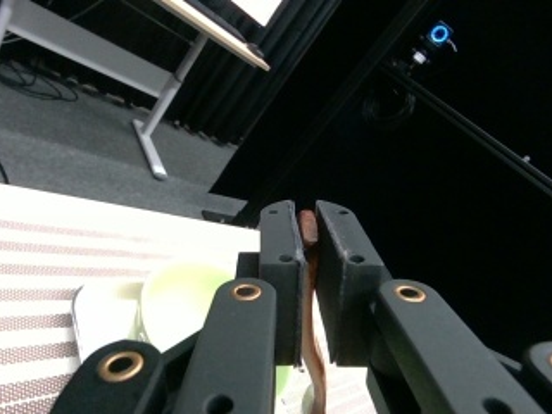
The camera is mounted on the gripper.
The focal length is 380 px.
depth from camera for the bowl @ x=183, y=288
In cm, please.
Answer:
about 30 cm
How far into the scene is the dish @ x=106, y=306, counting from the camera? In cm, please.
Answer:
about 29 cm
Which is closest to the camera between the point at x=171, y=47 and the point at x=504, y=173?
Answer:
the point at x=504, y=173
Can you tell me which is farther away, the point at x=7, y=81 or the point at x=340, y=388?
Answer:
the point at x=7, y=81
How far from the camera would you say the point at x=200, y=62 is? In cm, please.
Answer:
about 228 cm
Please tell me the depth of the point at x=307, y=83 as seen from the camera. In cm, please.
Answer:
about 152 cm
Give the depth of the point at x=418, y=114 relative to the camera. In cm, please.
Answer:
about 146 cm
